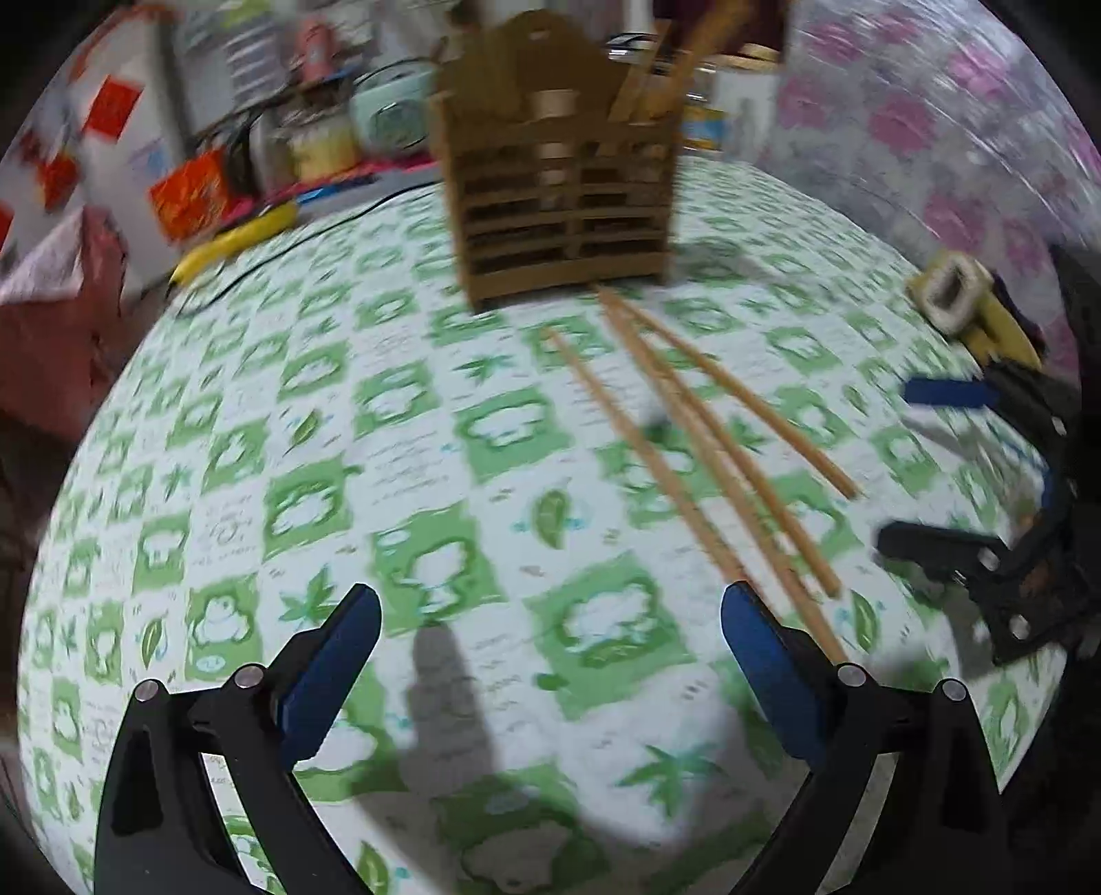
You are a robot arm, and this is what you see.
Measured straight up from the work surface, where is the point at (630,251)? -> 2.4 centimetres.
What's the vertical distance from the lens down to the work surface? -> 13.0 centimetres.
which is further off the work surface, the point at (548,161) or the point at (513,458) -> The point at (548,161).
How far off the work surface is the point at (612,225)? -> 4.3 centimetres.
